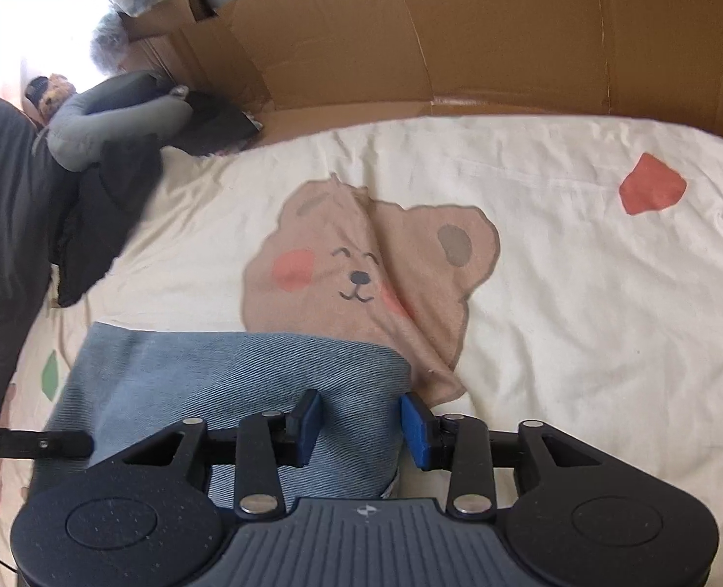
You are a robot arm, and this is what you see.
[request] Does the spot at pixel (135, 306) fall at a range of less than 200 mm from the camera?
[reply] no
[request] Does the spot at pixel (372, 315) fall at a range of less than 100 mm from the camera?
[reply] no
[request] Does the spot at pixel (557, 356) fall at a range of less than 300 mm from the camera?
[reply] yes
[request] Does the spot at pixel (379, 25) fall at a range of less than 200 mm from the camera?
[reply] no
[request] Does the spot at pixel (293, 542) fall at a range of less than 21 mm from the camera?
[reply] no
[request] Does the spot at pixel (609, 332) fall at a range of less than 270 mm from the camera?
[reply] yes
